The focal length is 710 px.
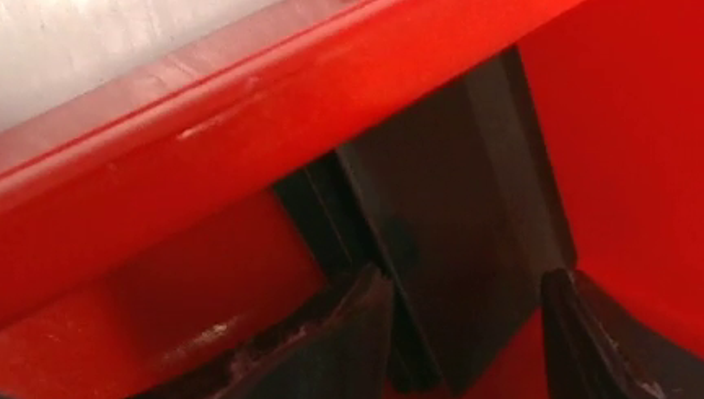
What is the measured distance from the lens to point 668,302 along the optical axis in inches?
6.04

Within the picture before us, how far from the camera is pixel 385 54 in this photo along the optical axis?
0.221ft

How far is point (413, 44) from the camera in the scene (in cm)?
6.8

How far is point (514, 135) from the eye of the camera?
0.162 m

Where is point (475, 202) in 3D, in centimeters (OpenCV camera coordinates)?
(2.9, 0.1, 16.3)

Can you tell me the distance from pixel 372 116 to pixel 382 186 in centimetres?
8.2

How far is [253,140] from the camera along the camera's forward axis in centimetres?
6.4

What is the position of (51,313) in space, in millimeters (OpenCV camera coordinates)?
(-52, 20, 136)

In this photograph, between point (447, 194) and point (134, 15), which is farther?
point (447, 194)

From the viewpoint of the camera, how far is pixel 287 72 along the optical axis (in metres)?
0.064

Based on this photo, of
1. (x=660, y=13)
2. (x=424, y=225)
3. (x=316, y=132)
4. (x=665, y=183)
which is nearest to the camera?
(x=316, y=132)

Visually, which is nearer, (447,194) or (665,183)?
(665,183)

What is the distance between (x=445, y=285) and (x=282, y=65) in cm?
11.1

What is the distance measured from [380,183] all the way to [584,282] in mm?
51

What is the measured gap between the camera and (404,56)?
6.8cm

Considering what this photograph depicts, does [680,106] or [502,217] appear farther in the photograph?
[502,217]

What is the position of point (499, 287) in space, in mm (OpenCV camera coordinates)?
(37, 22, 174)

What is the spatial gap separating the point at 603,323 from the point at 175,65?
83 millimetres

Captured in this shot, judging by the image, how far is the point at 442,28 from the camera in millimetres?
69

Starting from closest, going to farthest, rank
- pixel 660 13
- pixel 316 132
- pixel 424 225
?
pixel 316 132 → pixel 660 13 → pixel 424 225

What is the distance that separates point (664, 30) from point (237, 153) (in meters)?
0.085

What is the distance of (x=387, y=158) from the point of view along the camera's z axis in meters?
0.150

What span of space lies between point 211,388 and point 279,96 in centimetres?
3.7
